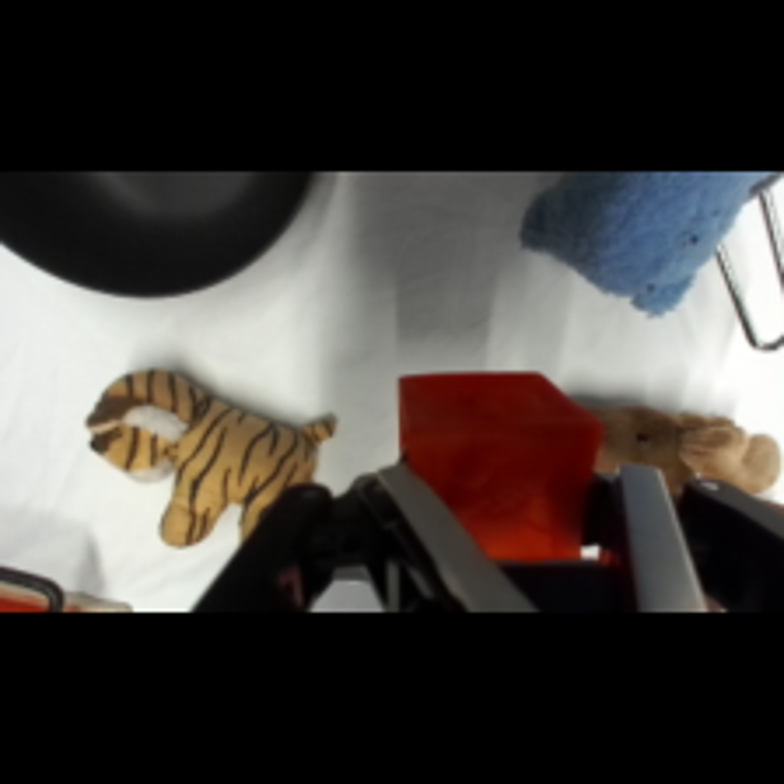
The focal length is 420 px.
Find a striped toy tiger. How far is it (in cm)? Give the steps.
Pixel: (197, 449)
Edge pixels: (175, 545), (218, 398)
Span in pixels = √((218 − 175)² + (545 − 398)²) = 153 px
True span ≈ 8.6 cm
Distance from the camera = focal length × true span / span in pixels = 420 × 8.6 / 153 = 23.6 cm
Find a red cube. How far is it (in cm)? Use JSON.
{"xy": [495, 460], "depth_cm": 12.0}
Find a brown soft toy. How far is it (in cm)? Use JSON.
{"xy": [691, 446], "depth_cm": 25.1}
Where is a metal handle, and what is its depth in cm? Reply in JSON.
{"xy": [736, 299], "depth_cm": 23.2}
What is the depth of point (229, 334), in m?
0.267
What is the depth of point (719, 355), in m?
0.284
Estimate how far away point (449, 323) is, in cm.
27.0
